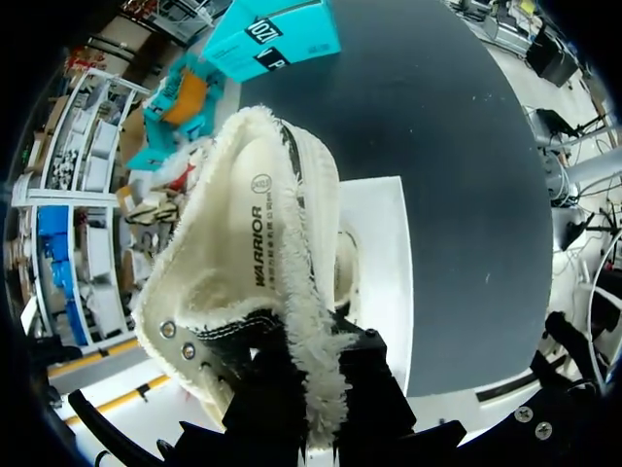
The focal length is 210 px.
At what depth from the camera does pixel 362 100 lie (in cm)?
32.1

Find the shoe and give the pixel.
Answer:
(243,277)

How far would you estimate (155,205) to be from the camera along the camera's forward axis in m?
1.171

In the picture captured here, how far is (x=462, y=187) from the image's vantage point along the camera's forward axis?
274 mm

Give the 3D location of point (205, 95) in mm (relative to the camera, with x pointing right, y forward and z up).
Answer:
(-876, 1162, 1132)

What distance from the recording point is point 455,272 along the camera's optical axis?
28.2 cm

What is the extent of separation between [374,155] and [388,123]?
7.1 cm

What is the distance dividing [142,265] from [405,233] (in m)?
2.057

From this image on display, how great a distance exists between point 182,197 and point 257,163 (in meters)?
1.630

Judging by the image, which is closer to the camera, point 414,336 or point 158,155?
point 414,336

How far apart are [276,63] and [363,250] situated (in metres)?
0.471

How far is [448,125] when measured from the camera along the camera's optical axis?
0.274 meters

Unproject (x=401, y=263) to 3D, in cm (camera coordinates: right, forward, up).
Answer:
(13.8, 31.0, -3.9)

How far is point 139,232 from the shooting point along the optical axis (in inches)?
43.52

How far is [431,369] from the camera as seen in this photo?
28.9 cm

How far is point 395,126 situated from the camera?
30.6cm

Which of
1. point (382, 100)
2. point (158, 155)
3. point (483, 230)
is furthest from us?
point (158, 155)

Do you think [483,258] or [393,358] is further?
[393,358]
